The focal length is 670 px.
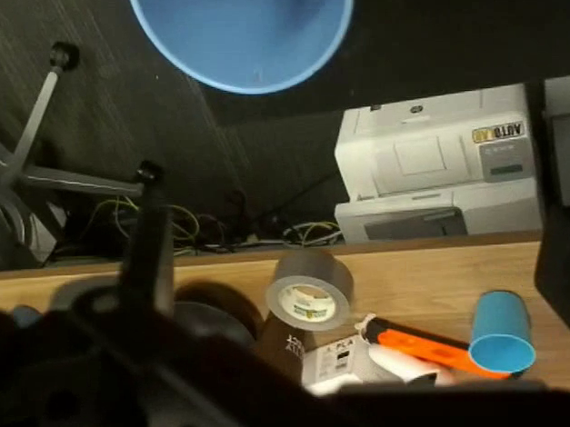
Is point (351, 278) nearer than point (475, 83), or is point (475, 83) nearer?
point (475, 83)

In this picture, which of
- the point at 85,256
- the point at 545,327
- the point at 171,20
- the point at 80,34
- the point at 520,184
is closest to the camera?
the point at 171,20

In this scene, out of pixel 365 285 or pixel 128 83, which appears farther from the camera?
pixel 128 83

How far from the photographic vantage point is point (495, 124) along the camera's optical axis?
127.9 cm

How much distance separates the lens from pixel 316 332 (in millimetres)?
977

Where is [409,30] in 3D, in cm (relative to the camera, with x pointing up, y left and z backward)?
(10.6, -7.2, -39.0)

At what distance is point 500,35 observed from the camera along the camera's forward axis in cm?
38.1

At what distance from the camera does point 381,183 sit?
1.418 m

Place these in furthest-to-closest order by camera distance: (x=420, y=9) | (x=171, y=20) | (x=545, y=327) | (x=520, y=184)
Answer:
(x=520, y=184), (x=545, y=327), (x=420, y=9), (x=171, y=20)

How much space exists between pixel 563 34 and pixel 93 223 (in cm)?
164.7

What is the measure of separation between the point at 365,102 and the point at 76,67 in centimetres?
126.9

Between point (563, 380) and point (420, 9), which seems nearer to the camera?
point (420, 9)

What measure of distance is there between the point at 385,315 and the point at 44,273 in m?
0.563

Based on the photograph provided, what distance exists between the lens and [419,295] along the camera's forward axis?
0.902m

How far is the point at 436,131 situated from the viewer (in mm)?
1310

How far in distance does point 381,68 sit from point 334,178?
1.191 m

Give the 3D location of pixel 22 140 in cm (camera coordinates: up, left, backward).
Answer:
(17.7, 63.7, -158.1)

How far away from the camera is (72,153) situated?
1.715 meters

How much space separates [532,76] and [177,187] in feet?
4.555

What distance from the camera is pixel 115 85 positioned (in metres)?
1.550

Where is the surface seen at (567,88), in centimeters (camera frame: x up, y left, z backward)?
(24.2, -54.5, -132.0)

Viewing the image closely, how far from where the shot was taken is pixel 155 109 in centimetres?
157.3

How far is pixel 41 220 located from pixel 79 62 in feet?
1.597
